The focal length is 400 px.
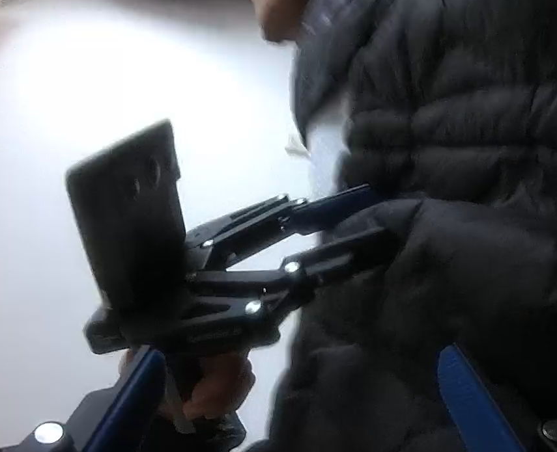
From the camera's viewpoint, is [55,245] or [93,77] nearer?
[55,245]

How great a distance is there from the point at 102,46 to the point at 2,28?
0.719m

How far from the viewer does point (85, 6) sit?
183.7cm

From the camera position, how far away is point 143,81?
1628 mm

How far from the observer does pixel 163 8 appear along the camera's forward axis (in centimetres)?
192.5

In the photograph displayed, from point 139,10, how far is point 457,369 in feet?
7.571

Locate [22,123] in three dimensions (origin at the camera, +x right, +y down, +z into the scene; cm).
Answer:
(-104.2, -42.8, 136.1)

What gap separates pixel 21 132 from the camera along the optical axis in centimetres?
133.7

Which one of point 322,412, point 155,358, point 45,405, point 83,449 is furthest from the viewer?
point 45,405

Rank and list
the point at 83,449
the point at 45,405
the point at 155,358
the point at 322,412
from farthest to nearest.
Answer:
the point at 45,405, the point at 322,412, the point at 155,358, the point at 83,449

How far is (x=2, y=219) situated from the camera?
1136mm

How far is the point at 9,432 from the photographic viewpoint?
80.9cm

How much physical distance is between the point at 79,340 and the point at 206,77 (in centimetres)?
124.3

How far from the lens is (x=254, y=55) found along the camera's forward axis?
1869 millimetres

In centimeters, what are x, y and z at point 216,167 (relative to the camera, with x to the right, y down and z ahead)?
(-23.3, -22.1, 149.5)

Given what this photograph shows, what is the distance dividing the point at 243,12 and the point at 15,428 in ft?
7.121

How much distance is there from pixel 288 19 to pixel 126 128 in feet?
3.399

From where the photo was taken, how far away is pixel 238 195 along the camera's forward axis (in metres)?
1.456

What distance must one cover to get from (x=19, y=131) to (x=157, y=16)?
990mm

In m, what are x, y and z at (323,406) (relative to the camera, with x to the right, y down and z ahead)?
(0.025, 0.105, 0.217)

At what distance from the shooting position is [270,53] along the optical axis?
6.244ft

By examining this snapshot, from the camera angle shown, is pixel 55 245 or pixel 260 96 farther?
pixel 260 96
